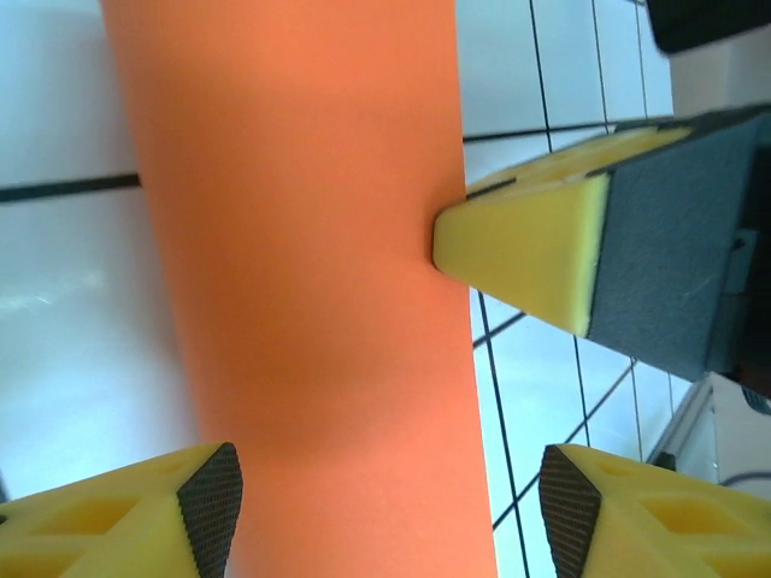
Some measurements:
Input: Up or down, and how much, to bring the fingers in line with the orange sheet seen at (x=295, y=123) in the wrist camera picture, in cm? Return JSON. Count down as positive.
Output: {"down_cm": -5.9}
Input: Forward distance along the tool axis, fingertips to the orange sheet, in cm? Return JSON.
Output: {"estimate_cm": 3.9}
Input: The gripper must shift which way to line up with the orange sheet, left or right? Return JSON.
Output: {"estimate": "left"}
